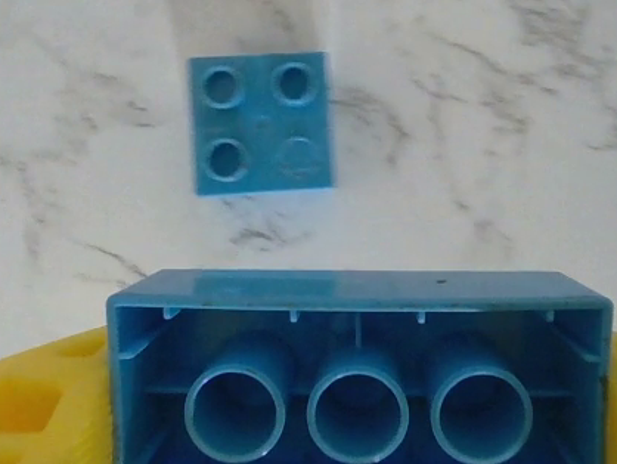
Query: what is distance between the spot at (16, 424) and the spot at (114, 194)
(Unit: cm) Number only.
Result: 9.0
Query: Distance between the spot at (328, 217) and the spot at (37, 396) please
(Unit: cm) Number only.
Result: 8.8
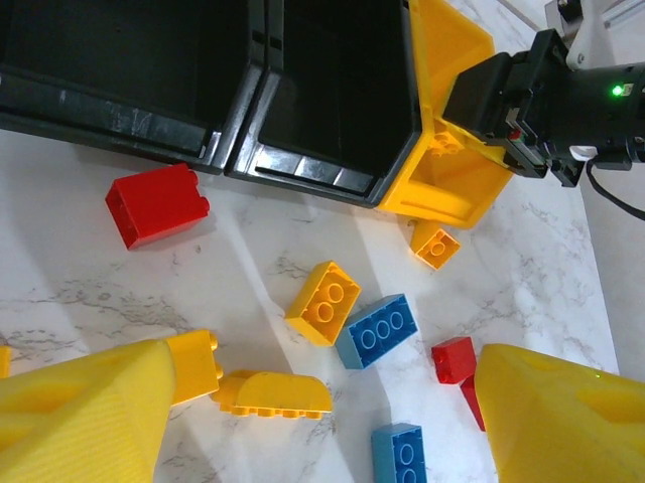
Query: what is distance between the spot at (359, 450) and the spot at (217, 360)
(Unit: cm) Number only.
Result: 12.5
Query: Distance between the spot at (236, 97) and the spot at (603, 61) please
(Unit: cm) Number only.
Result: 24.3
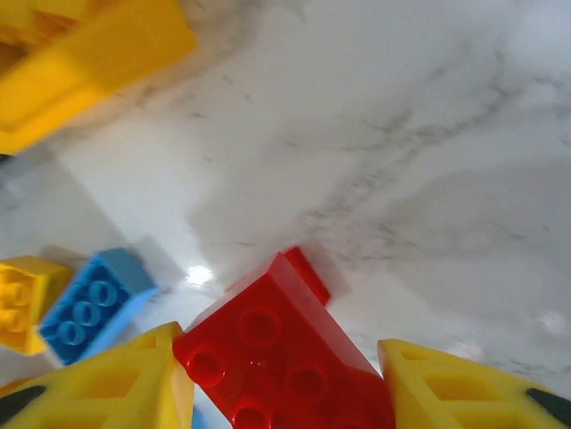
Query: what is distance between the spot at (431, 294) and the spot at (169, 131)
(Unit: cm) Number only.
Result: 15.3
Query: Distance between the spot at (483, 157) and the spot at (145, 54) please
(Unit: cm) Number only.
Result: 15.1
